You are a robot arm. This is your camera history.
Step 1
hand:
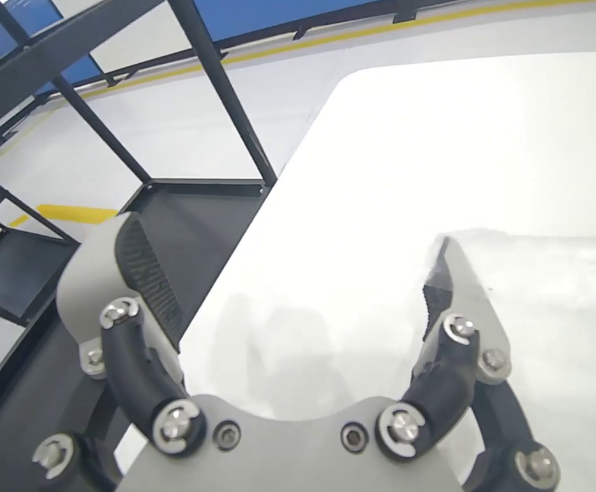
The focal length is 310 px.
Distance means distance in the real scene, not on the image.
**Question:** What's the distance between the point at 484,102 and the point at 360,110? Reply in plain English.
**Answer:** Around 102 mm, point to point.

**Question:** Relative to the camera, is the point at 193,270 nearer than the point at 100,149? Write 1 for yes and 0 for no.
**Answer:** 1

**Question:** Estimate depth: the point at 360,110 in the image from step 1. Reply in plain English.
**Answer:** Estimated at 280 mm.

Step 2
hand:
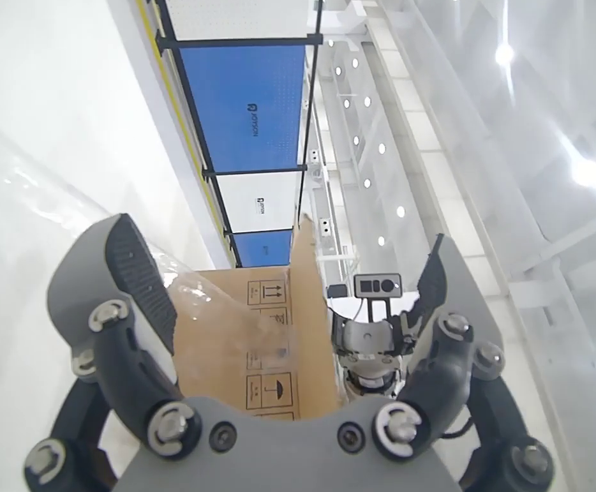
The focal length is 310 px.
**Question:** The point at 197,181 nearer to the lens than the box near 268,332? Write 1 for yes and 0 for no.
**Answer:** 0

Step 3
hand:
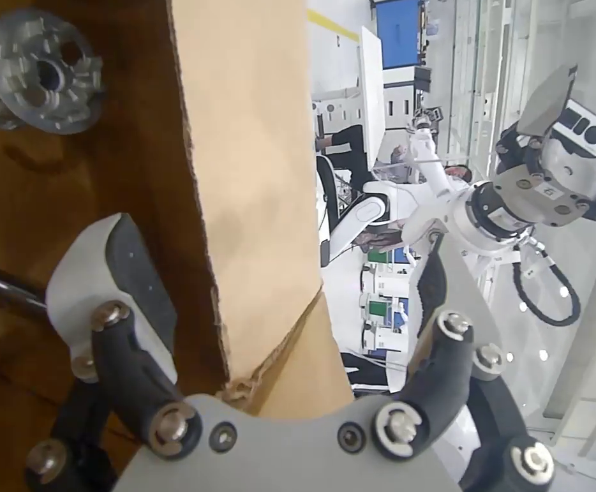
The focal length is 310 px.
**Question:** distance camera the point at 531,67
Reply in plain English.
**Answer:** Maybe 6565 mm.

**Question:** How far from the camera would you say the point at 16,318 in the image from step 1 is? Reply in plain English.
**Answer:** Estimated at 1042 mm.

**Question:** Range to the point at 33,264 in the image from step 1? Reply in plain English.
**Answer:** I'd say 1217 mm.

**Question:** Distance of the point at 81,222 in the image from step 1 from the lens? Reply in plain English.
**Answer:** 1368 mm, roughly.

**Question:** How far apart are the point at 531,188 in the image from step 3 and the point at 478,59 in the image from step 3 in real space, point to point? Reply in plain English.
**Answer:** It comes to 8960 mm.

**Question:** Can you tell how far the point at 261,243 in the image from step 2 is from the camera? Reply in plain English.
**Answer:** It's about 4995 mm away.

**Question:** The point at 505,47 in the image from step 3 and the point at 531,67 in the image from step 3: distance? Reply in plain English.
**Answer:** roughly 761 mm

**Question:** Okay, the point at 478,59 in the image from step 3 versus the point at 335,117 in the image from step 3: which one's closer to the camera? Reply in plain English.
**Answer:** The point at 335,117 in the image from step 3, by the look of it.

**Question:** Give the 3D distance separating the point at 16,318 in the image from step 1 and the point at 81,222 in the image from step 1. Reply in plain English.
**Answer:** roughly 494 mm

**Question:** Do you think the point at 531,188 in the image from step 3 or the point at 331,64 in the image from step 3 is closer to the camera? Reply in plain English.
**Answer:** The point at 531,188 in the image from step 3, by the look of it.

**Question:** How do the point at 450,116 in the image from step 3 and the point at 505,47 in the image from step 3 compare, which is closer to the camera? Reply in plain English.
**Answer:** The point at 505,47 in the image from step 3 is closer.

